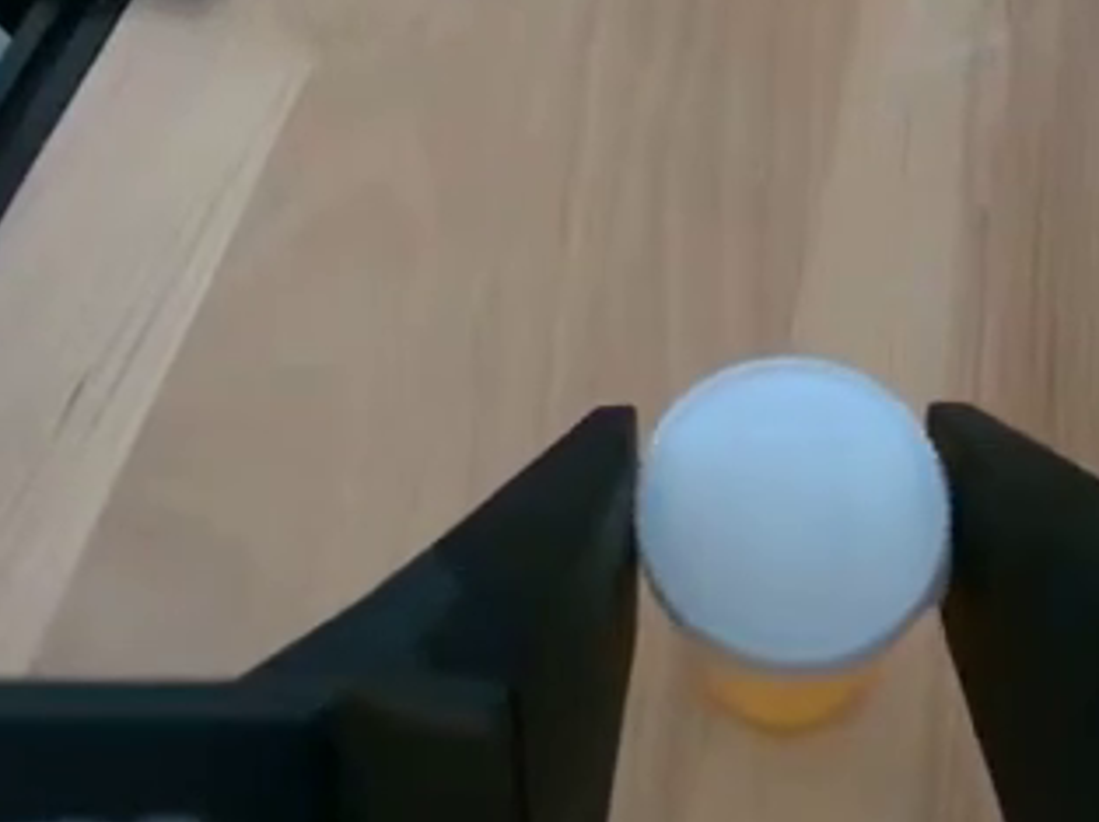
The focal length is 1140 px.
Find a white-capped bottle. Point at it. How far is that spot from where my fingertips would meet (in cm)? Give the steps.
Where the fingertips would meet: pixel (776, 446), depth: about 10.9 cm
White-capped bottle: pixel (792, 522), depth: about 8.9 cm
Forward = object depth - fingertip depth = 8.9 - 10.9 = -2.0 cm
Right of the fingertips: about -0.1 cm
Down from the fingertips: about 0.3 cm
Total distance = sqrt(forward^2 + right^2 + down^2) = sqrt((-2.0)^2 + (-0.1)^2 + 0.3^2) = 2.0 cm
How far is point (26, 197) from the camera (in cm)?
19.5
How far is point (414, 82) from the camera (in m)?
0.198
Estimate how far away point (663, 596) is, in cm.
8.9
